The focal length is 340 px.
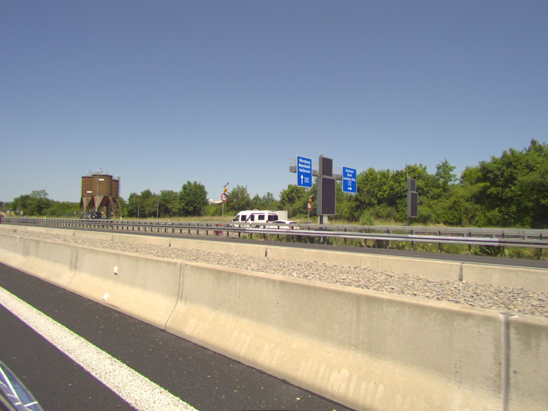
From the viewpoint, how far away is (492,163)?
47.4 m

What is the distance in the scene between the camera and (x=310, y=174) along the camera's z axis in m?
41.3

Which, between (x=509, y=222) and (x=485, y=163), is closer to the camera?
(x=509, y=222)

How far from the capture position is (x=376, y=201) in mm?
64421

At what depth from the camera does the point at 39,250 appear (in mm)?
8094

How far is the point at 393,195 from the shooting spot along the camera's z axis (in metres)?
60.8

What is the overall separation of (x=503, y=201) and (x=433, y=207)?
9803 millimetres

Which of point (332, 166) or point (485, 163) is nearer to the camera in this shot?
point (332, 166)

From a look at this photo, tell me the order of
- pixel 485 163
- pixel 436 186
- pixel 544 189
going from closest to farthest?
pixel 544 189 < pixel 485 163 < pixel 436 186

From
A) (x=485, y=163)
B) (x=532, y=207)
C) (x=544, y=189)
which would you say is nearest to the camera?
(x=544, y=189)

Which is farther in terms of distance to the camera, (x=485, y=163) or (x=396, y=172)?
(x=396, y=172)

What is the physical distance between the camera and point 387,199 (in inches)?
2465

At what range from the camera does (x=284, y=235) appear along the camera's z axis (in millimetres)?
22917

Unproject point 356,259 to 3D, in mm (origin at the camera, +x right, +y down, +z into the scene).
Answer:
(3126, 1968, 12928)

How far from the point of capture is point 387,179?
63425 millimetres

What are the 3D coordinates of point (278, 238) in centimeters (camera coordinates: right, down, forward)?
(38, 249, 2670)

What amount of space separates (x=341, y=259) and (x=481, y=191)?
146 feet

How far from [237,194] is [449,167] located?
39.0m

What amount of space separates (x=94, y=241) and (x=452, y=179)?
56.0 m

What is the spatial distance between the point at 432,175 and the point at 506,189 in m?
13.1

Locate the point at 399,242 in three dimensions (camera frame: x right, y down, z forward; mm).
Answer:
(7538, 2163, 20428)

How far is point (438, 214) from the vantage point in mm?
51307

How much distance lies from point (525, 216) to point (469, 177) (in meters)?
14.1
